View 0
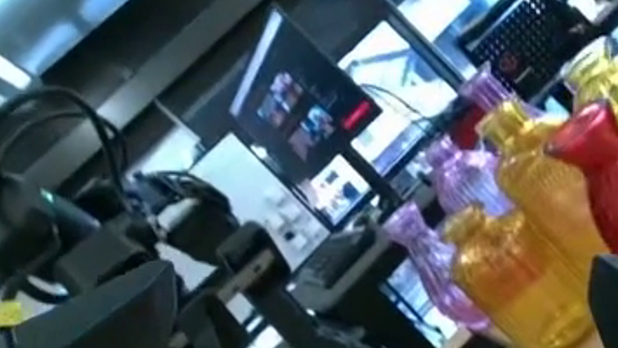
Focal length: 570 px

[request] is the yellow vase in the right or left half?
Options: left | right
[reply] right
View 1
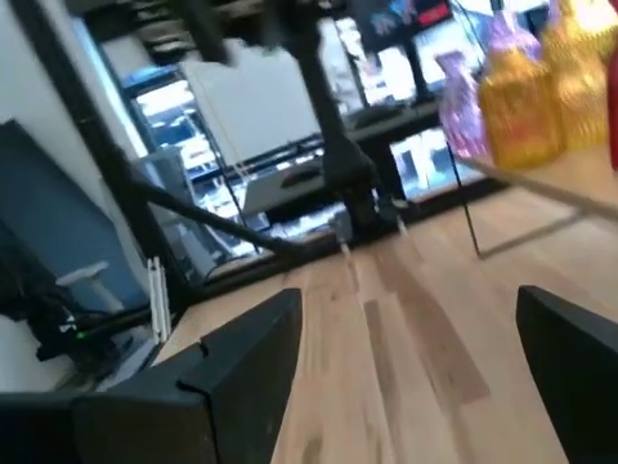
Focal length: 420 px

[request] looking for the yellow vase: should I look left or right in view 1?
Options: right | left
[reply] right
